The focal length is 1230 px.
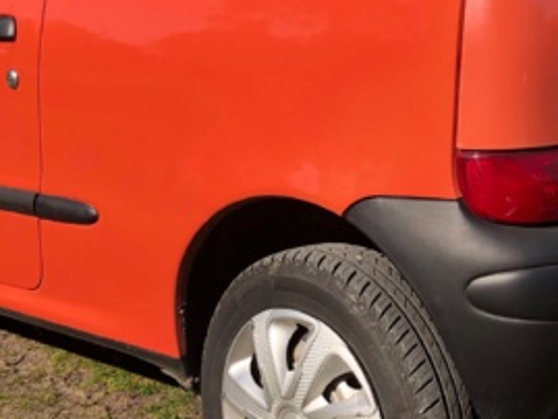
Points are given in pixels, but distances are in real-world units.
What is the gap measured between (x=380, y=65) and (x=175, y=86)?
560 mm

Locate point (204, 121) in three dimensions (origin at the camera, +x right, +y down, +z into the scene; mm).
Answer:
(-160, -190, 2643)

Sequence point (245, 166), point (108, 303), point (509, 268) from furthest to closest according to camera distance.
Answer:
point (108, 303) → point (245, 166) → point (509, 268)

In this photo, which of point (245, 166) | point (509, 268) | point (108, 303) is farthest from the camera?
point (108, 303)

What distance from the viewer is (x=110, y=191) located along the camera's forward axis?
2.90m

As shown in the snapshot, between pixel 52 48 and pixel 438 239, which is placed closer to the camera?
pixel 438 239

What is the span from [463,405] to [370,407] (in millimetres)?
196

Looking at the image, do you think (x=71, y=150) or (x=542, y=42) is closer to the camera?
(x=542, y=42)

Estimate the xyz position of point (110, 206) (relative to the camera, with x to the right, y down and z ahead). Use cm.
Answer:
(-39, -1, 291)

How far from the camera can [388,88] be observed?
231 centimetres

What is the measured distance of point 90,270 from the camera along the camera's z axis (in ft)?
9.98

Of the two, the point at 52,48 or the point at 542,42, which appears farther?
the point at 52,48

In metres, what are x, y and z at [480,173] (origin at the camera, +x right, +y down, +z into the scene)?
(0.36, -0.07, 2.20)

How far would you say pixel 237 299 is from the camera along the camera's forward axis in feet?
8.77

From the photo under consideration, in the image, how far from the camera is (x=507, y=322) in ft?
7.14

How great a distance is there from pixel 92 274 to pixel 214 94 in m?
0.67

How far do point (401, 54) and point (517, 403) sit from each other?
0.67m

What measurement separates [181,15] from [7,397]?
1.53m

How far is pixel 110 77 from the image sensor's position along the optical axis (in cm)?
282

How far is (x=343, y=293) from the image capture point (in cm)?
241

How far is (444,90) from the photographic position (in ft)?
7.29

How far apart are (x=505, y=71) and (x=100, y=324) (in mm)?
1334

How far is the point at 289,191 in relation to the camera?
2484 mm
